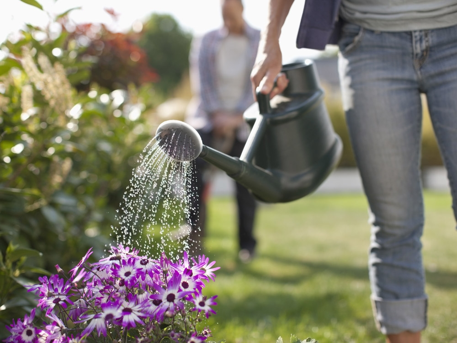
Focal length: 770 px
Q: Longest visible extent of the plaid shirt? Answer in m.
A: around 0.6 m
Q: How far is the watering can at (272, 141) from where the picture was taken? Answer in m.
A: around 2.3 m
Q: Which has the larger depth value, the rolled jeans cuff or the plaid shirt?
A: the plaid shirt
